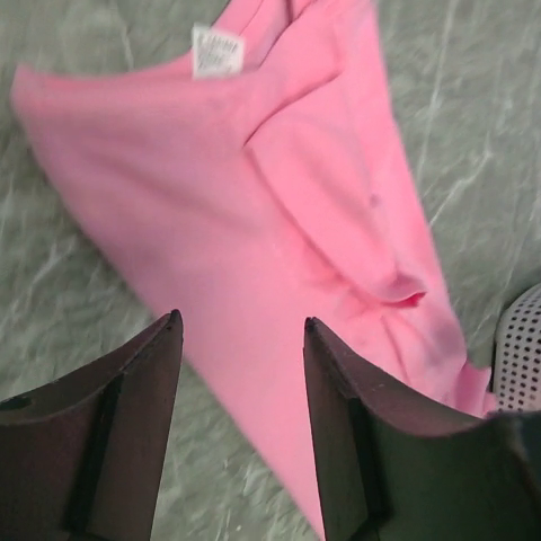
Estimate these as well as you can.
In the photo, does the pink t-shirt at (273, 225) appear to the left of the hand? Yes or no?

no

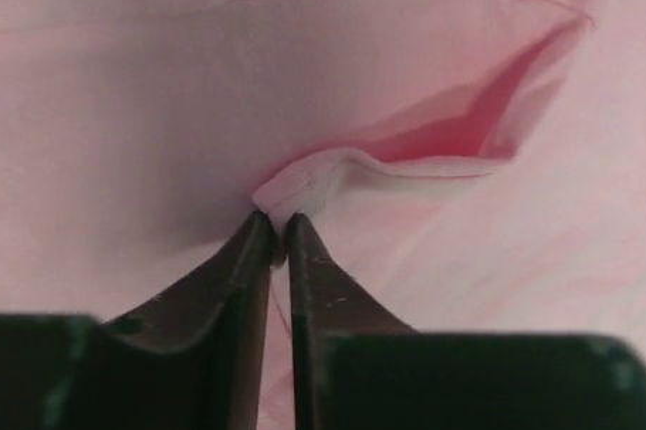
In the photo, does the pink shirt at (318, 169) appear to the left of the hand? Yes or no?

no

